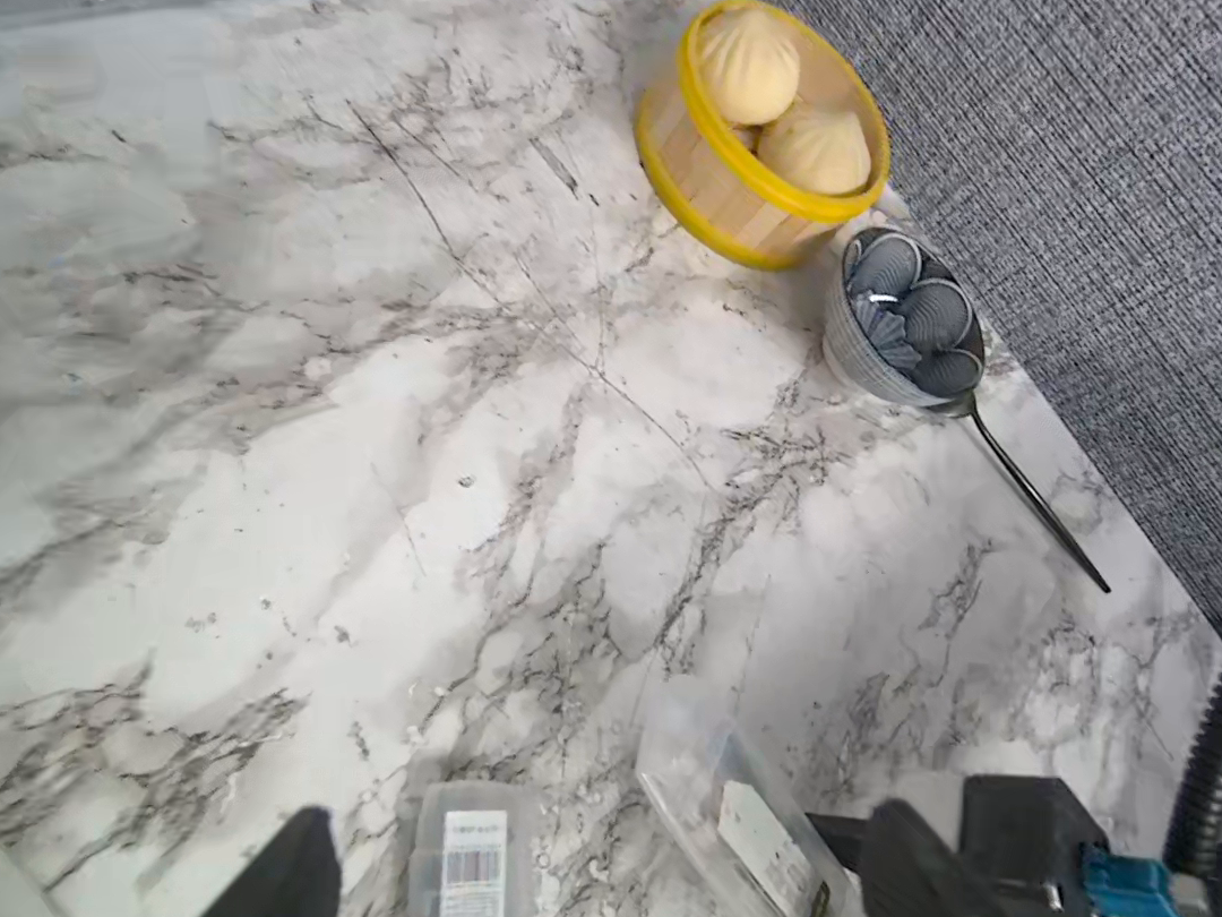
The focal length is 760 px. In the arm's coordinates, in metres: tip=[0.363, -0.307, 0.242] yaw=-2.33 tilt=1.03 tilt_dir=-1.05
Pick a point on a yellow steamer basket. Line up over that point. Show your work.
Yellow steamer basket: at (764, 220)
Spot straight below the gripper: (316, 847)
Offset right in the image ≈ 0.211 m
Offset up in the image ≈ 0.318 m
Image right, in the arm's axes = (cos(yaw), sin(yaw)) = (cos(-2.33), sin(-2.33)) = (-0.688, -0.725)
Image up, in the arm's axes = (-sin(yaw), cos(yaw)) = (0.725, -0.688)
Move = offset right * image right + offset up * image up = 0.211 * (-0.688, -0.725) + 0.318 * (0.725, -0.688) = (0.085, -0.372) m
Goal = tip + move = (0.363, -0.307) + (0.085, -0.372) = (0.448, -0.679) m
Distance to move = sqrt(0.085^2 + (-0.372)^2) = 0.382 m
Lined up before moving (within 0.02 m)? 0.382 >= 0.02, so no
